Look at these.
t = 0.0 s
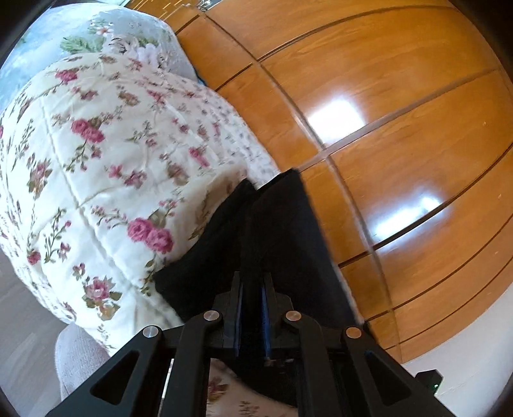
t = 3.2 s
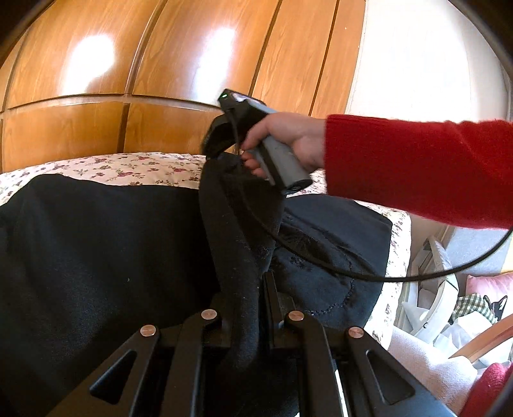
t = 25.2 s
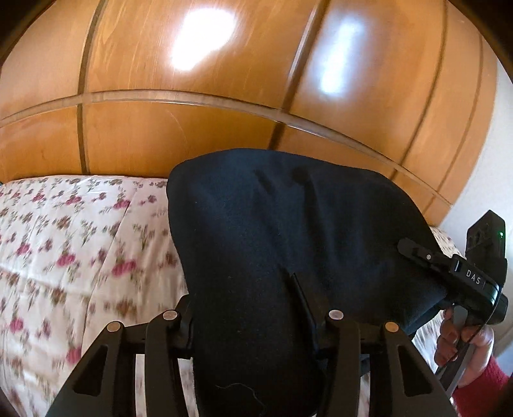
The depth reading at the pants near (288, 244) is 12.8 cm.
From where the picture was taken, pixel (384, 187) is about 19.7 cm away.
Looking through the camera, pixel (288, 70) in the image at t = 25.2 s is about 25.3 cm away.
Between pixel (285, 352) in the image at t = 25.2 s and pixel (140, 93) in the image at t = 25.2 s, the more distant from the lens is pixel (140, 93) in the image at t = 25.2 s.
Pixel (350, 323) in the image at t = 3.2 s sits 11.2 cm from the camera.
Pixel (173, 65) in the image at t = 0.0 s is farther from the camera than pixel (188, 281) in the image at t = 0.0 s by 22.4 cm.
